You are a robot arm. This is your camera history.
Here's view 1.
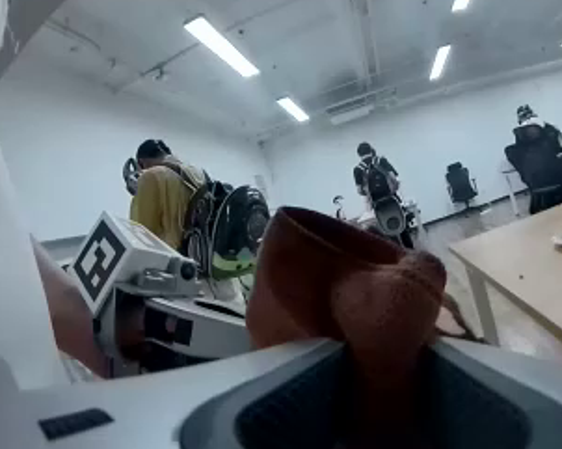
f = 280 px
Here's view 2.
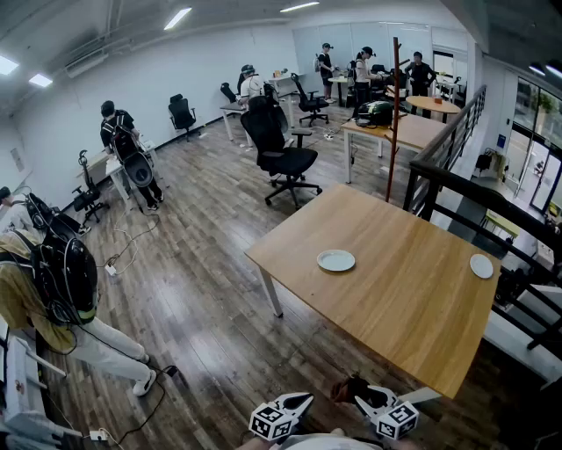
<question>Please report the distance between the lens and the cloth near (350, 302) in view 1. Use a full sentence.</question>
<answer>The distance from the camera to the cloth near (350, 302) in view 1 is 0.08m.</answer>
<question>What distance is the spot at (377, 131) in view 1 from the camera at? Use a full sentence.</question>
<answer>The spot at (377, 131) in view 1 sits 5.43m from the camera.</answer>
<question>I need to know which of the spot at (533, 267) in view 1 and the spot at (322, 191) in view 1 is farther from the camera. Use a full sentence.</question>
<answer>Looking at the spot at (533, 267) in view 1 and the spot at (322, 191) in view 1, the one further back is the spot at (322, 191) in view 1.</answer>
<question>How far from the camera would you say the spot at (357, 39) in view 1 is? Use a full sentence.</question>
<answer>Seen from the camera, the spot at (357, 39) in view 1 lies at a depth of 3.62m.</answer>
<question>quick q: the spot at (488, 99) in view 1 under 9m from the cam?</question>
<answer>Yep</answer>
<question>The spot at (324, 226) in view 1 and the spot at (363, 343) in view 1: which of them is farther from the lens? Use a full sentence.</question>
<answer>Of the spot at (324, 226) in view 1 and the spot at (363, 343) in view 1, the one farther from the camera is the spot at (324, 226) in view 1.</answer>
